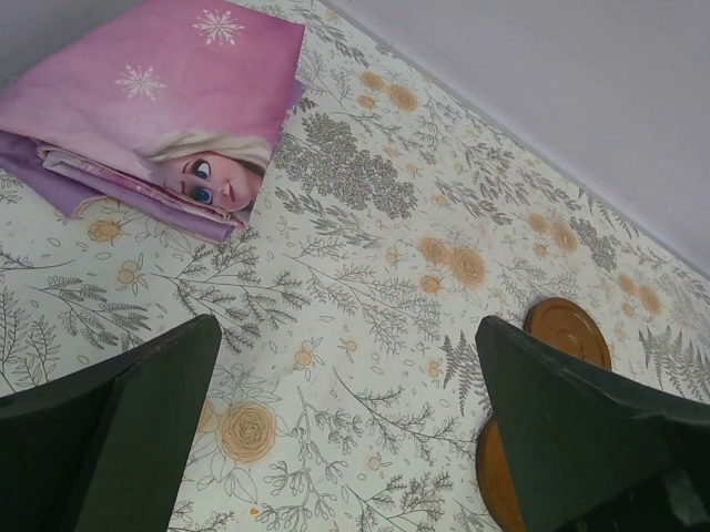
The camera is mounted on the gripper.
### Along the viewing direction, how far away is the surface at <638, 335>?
50.8 centimeters

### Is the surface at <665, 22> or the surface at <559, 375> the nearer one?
The surface at <559, 375>

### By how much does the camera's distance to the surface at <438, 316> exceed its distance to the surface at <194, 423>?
26.5 centimeters

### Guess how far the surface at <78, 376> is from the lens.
9.2 centimeters

